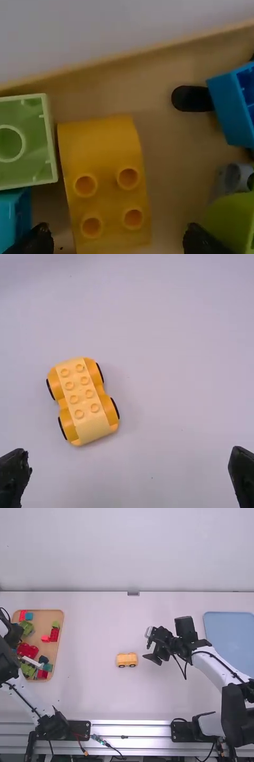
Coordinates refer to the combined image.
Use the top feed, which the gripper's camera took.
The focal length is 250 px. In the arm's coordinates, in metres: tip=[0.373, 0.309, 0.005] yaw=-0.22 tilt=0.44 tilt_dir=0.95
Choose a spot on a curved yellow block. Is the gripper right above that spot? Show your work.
Curved yellow block: pixel (109, 197)
Going straight down, the gripper lands at: (114, 232)
Offset right in the picture ≈ -0.001 m
Offset up in the picture ≈ 0.014 m
Picture right, in the arm's axes = (cos(yaw), sin(yaw)) = (cos(-0.22), sin(-0.22)) = (0.976, -0.218)
Picture up, in the arm's axes = (-sin(yaw), cos(yaw)) = (0.218, 0.976)
Move = offset right * picture right + offset up * picture up = -0.001 * (0.976, -0.218) + 0.014 * (0.218, 0.976) = (0.002, 0.014) m
Target = tip + move = (0.373, 0.309) + (0.002, 0.014) = (0.375, 0.323) m
Distance to move = sqrt(0.002^2 + 0.014^2) = 0.014 m
Lined up (within 0.02 m)? 0.014 < 0.02, so yes
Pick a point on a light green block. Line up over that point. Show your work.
Light green block: pixel (4, 145)
Going straight down, the gripper lands at: (114, 232)
Offset right in the picture ≈ -0.041 m
Offset up in the picture ≈ 0.035 m
Picture right, in the arm's axes = (cos(yaw), sin(yaw)) = (cos(-0.22), sin(-0.22)) = (0.976, -0.218)
Picture up, in the arm's axes = (-sin(yaw), cos(yaw)) = (0.218, 0.976)
Move = offset right * picture right + offset up * picture up = -0.041 * (0.976, -0.218) + 0.035 * (0.218, 0.976) = (-0.032, 0.043) m
Target = tip + move = (0.373, 0.309) + (-0.032, 0.043) = (0.341, 0.352) m
Distance to move = sqrt((-0.032)^2 + 0.043^2) = 0.054 m
Lined up before the move (within 0.02 m)? 0.054 >= 0.02, so no
